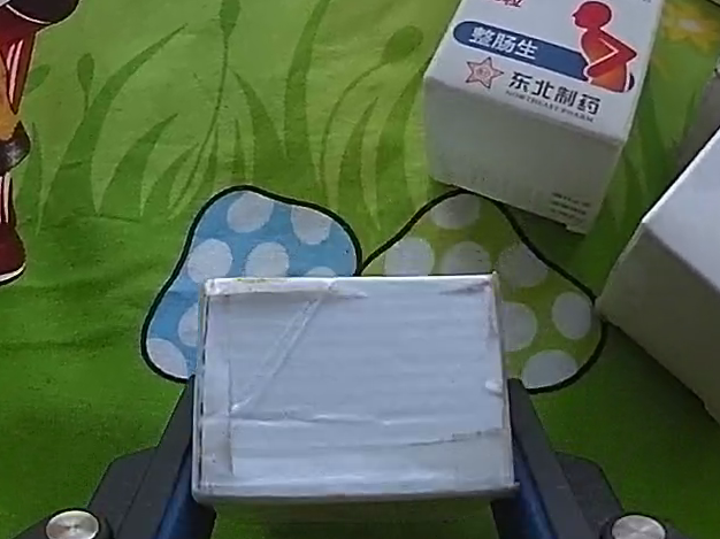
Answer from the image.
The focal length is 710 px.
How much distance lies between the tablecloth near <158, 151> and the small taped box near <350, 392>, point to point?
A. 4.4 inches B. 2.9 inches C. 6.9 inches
A
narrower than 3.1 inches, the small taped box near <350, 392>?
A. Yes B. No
A
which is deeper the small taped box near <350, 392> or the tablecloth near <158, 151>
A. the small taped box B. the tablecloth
B
